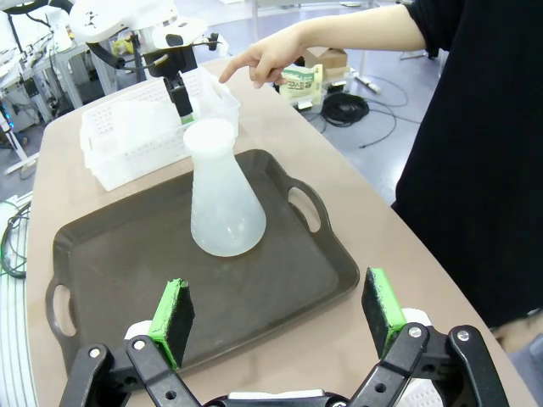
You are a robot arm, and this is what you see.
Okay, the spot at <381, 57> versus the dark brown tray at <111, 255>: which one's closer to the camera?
the dark brown tray at <111, 255>
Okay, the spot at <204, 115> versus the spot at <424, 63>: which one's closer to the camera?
the spot at <204, 115>
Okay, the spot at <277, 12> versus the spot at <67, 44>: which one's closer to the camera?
the spot at <67, 44>
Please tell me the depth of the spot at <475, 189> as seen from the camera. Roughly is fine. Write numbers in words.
thirty-four centimetres
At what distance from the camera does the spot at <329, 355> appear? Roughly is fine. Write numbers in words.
thirty-two centimetres
